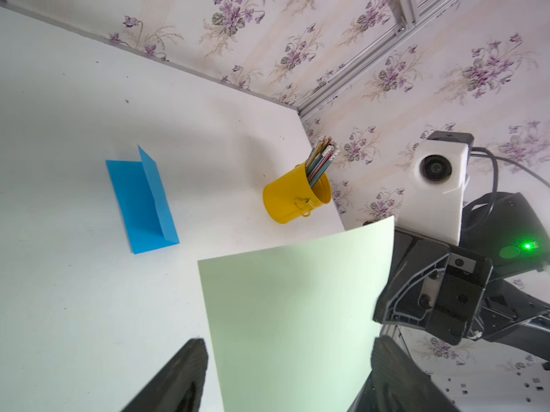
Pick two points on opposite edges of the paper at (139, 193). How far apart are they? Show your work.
Actual size ~ 11.8 cm
Opposite edges: (130, 161), (156, 248)
Size in the image = sqrt((156 - 130)**2 + (248 - 161)**2) = 91 px
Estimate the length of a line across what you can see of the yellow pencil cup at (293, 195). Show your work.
Actual size ~ 14.8 cm
Opposite edges: (268, 213), (325, 175)
Size in the image = sqrt((325 - 268)**2 + (213 - 175)**2) = 69 px
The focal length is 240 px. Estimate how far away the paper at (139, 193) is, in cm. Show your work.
Depth = focal length * actual size / size in the image = 240 * 11.8 / 91 = 31.1 cm
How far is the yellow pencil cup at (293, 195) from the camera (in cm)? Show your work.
Depth = focal length * actual size / size in the image = 240 * 14.8 / 69 = 51.5 cm
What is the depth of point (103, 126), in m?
0.315
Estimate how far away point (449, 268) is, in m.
0.197
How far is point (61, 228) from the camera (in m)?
0.247
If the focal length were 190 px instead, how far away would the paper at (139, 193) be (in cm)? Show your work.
Depth = focal length * actual size / size in the image = 190 * 11.8 / 91 = 24.6 cm
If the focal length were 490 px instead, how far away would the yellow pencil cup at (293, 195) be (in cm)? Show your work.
Depth = focal length * actual size / size in the image = 490 * 14.8 / 69 = 105.1 cm
